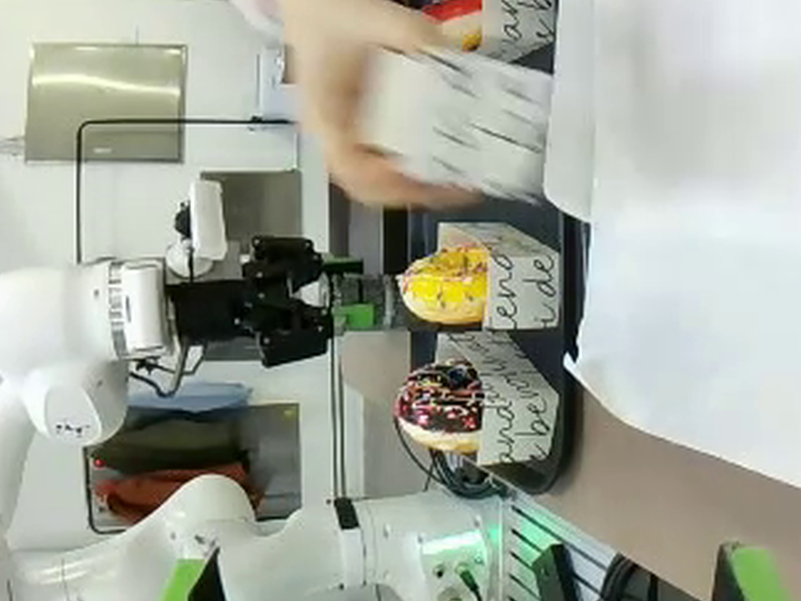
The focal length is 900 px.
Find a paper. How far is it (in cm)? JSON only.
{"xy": [797, 1], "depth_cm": 33.4}
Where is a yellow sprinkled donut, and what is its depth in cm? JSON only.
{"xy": [446, 285], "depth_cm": 55.8}
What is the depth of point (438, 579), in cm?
107.2
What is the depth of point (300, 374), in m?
3.979
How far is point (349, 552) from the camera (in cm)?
105.9
